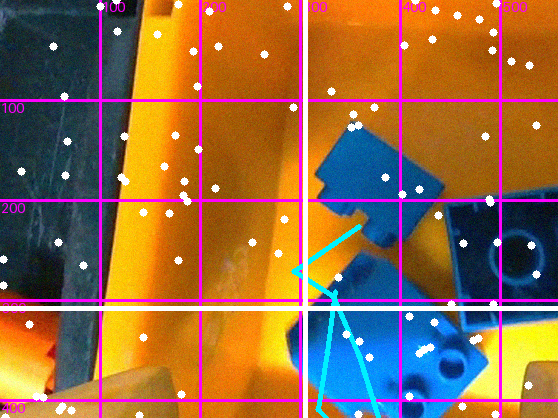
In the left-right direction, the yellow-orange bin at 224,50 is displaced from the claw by 0.030 m left.
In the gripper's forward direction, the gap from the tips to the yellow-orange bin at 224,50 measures 0.069 m.
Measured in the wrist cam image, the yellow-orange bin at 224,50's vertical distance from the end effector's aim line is 0.042 m up.
